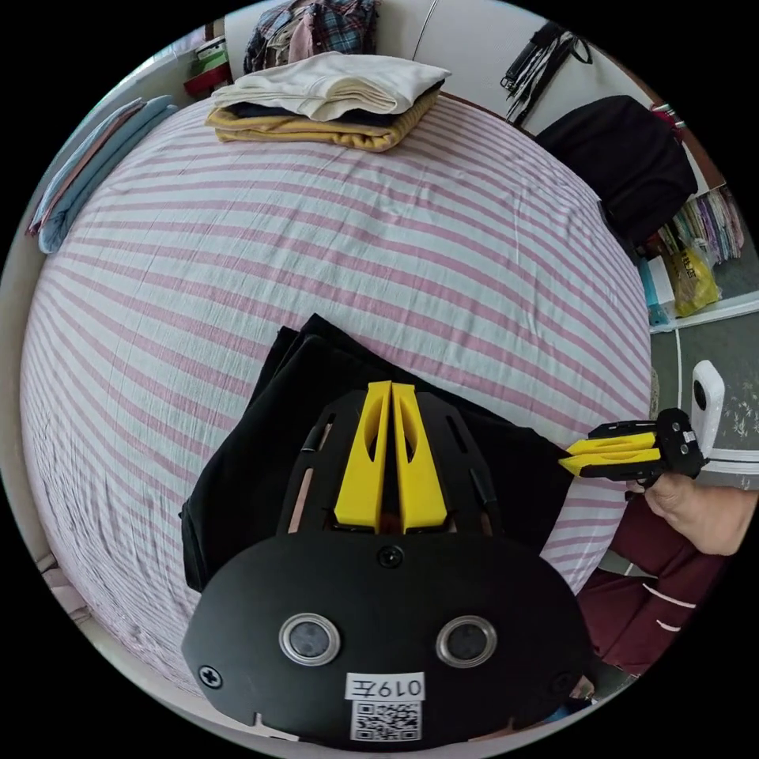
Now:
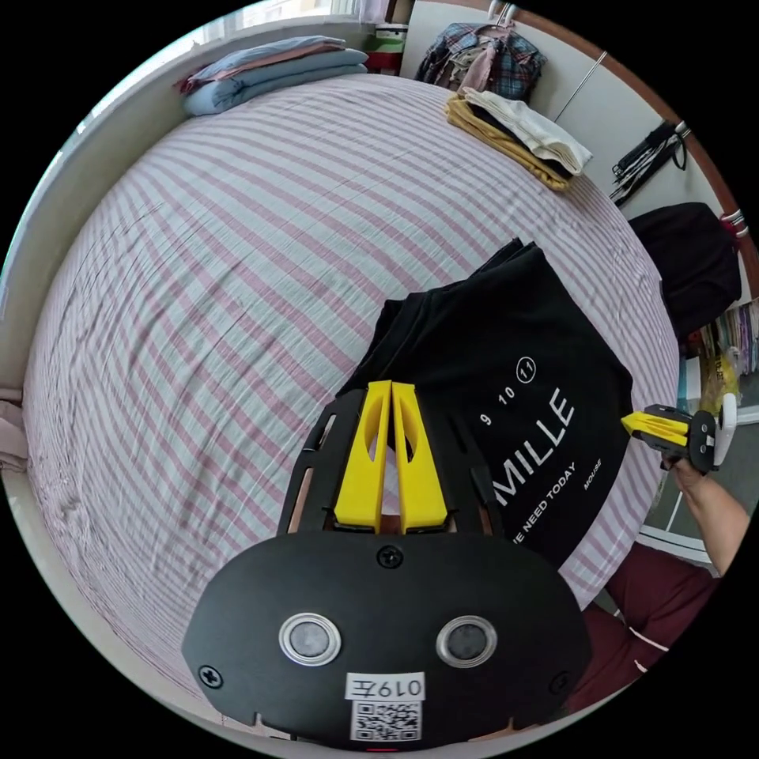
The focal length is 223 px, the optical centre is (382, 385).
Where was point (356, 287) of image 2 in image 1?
[164, 498]
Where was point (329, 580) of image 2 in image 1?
on the gripper
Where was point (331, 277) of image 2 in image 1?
[147, 493]
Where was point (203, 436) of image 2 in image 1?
[168, 596]
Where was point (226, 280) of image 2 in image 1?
[109, 501]
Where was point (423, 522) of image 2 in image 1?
on the gripper
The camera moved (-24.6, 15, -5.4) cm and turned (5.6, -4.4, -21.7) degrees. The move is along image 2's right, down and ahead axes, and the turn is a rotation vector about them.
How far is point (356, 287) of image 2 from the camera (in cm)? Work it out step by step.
Same point in image 1: (164, 498)
Lens distortion: too large to triangulate
Estimated depth ~ 22.4 cm
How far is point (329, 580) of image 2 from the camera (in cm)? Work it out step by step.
Same point in image 1: it moves with the camera, so can't triangulate
Estimated depth ~ 4.1 cm
